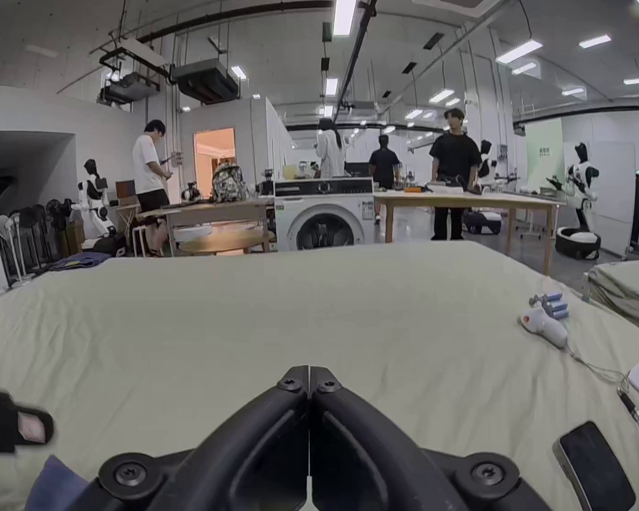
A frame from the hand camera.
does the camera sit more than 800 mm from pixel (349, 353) no
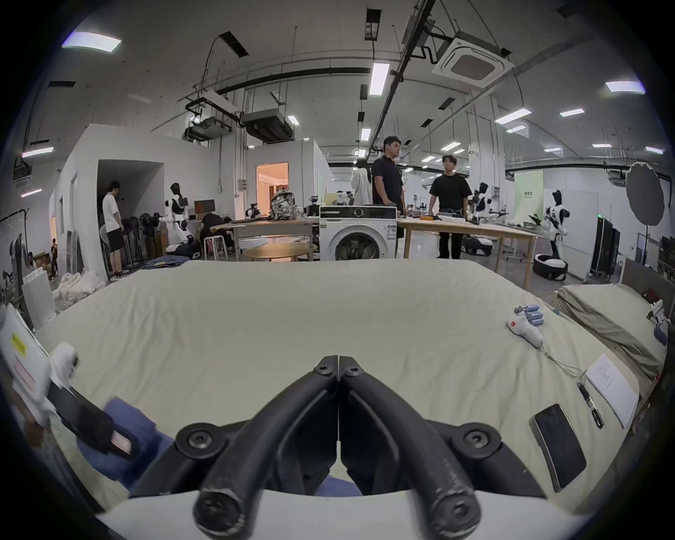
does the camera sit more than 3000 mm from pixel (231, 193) yes
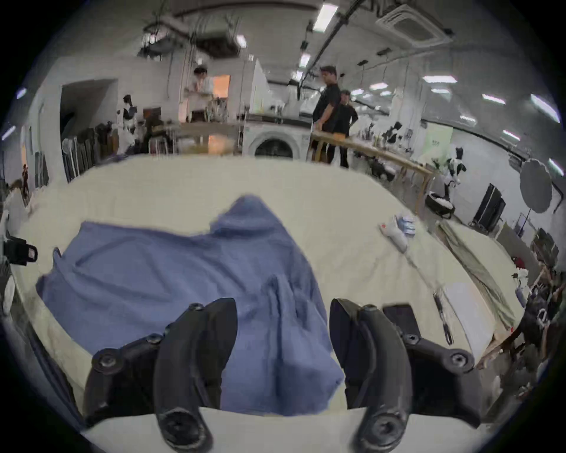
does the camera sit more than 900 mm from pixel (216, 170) no
